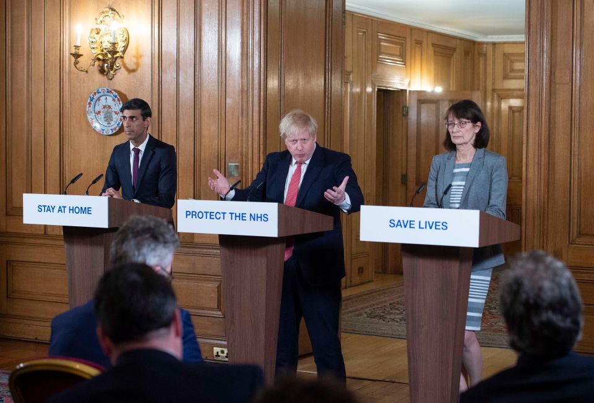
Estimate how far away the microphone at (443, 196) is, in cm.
372.7
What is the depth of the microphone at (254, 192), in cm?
406.2
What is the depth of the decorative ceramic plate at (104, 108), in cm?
569.5
